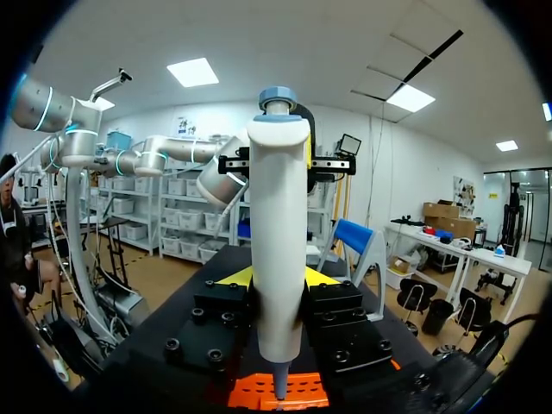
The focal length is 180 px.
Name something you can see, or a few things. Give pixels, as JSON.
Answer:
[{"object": "white pipette", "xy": [279, 250]}]

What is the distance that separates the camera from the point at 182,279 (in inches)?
71.15

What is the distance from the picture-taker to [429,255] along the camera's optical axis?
91.99 inches

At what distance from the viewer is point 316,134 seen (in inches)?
106.01

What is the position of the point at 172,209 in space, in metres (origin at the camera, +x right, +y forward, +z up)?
(-1.499, 2.219, -0.106)

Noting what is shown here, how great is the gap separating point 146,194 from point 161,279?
129.2 centimetres

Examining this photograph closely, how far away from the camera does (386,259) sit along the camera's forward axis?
2.643 meters

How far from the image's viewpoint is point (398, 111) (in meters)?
2.269

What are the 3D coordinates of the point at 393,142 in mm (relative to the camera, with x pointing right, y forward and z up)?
(2050, 2690, 1058)

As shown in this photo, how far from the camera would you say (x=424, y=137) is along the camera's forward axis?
2672mm

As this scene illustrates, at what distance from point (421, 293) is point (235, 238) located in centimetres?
206.3

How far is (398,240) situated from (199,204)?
3322 millimetres

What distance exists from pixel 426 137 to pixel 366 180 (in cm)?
189.6

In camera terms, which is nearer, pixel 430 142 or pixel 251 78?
pixel 251 78

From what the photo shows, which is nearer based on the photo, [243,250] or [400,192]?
[243,250]

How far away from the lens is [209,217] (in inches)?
88.41

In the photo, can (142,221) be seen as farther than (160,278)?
Yes

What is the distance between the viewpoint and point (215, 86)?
223.3cm
